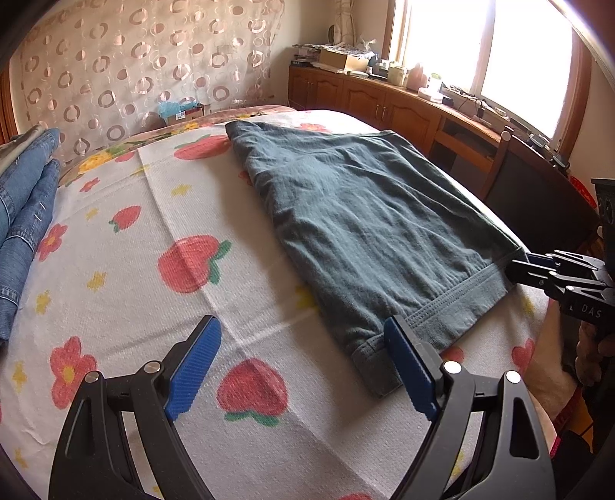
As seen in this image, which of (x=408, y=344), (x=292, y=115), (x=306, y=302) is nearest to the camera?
(x=408, y=344)

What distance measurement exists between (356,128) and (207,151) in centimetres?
24.1

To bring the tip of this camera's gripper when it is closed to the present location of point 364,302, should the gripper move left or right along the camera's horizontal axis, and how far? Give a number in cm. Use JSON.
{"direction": "right", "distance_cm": 3.6}

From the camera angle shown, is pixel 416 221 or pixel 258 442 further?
pixel 416 221

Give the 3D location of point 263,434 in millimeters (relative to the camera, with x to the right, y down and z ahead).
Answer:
(-19, 84, 94)

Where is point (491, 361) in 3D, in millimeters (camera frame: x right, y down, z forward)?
(135, 71, 120)

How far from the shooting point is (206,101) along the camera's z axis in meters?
1.612

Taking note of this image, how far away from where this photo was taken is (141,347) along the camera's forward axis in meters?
0.113

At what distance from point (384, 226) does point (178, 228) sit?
0.166 metres

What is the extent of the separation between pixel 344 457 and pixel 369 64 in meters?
2.142

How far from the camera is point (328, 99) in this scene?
1.597 metres

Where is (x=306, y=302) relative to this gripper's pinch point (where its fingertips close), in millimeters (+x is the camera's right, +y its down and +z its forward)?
(3, -10, 13)

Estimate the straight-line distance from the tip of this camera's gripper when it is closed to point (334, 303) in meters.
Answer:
0.023

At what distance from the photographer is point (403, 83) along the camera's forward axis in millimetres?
1260

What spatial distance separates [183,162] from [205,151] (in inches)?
1.37

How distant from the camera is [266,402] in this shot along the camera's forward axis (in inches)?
4.11

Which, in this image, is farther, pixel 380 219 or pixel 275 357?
pixel 380 219

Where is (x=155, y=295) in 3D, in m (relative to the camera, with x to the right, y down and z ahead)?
(-0.096, 0.022, 0.136)

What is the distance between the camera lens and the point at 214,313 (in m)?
0.132

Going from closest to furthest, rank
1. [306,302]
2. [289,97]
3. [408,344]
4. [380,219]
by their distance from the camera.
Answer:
[408,344]
[306,302]
[380,219]
[289,97]

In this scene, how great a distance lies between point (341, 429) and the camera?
0.319 ft

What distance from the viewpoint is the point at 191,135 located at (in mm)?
305

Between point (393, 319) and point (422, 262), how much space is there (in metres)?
0.076

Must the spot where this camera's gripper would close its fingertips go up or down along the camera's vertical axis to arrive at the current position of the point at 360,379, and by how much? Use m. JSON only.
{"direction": "down", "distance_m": 0.028}

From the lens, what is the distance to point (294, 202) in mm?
180

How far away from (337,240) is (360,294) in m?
0.044

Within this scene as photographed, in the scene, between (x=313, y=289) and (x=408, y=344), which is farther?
(x=313, y=289)
